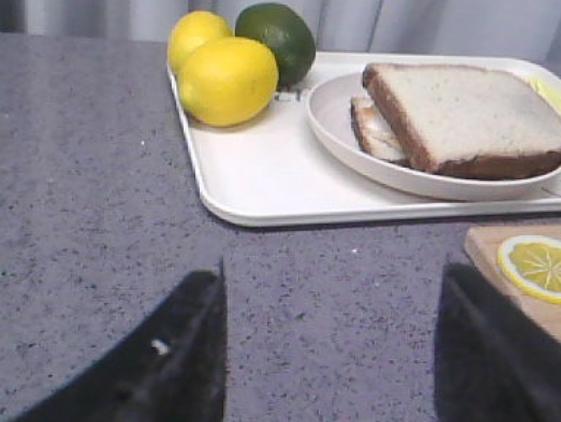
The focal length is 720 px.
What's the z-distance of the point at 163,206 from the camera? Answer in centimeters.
45.0 cm
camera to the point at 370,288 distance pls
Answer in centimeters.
40.3 cm
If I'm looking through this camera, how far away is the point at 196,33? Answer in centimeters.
57.1 cm
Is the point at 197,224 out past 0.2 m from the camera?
yep
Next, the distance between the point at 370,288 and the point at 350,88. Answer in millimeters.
245 mm
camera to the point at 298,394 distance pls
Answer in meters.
0.334 m
